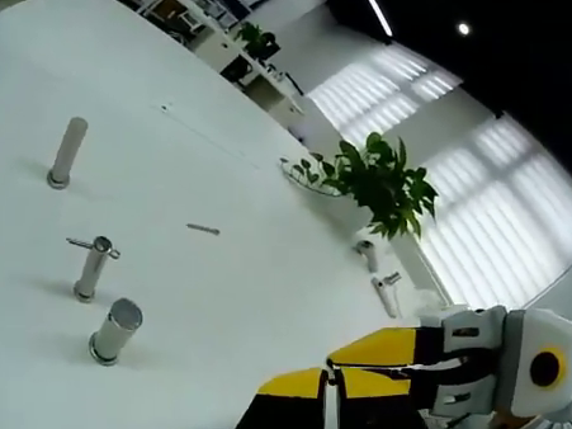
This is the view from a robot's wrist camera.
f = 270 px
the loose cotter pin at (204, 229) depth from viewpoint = 337 mm
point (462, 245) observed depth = 2048 mm
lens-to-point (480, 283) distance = 1838 mm
